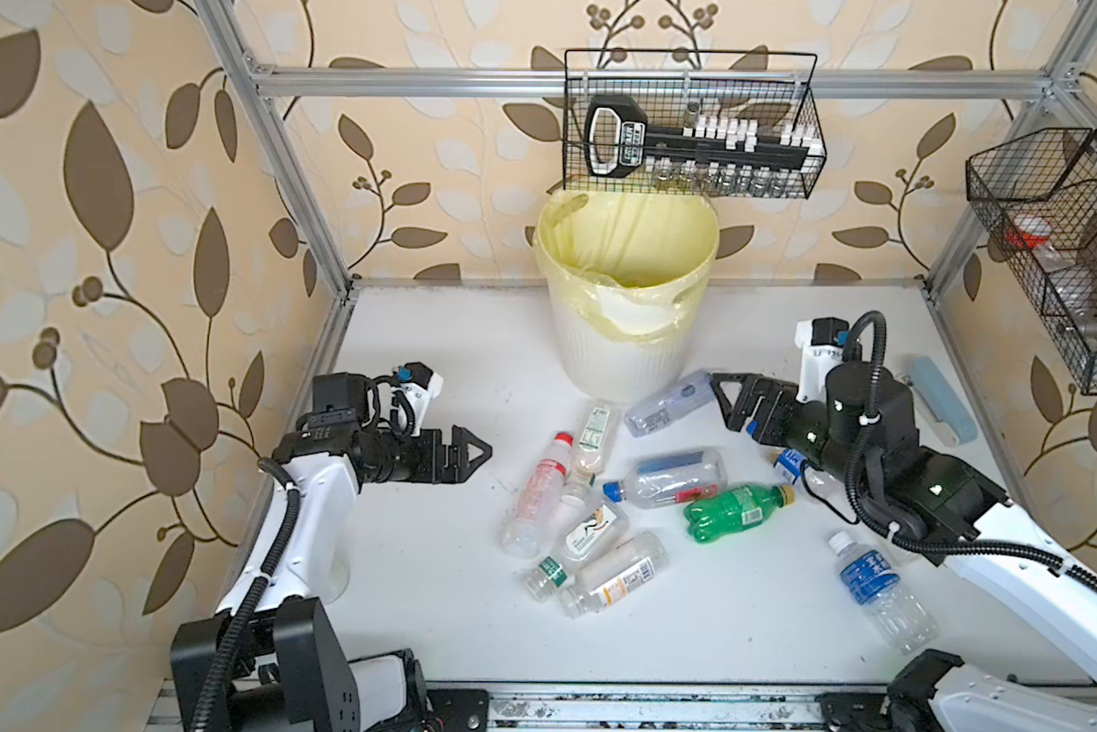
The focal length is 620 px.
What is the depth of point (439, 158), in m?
1.049
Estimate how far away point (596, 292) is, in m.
0.824
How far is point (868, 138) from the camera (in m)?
1.018
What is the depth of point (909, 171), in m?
1.065
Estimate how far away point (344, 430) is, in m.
0.616
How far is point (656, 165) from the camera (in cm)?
88.9
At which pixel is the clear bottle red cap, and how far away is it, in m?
(534, 506), 0.876 m
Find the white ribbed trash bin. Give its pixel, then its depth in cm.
(627, 312), 83.7 cm
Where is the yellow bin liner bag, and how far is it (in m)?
(644, 262), 1.059 m
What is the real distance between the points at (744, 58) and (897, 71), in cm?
22.9
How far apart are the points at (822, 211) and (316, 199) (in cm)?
91.2
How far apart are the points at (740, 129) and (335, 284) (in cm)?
83.6
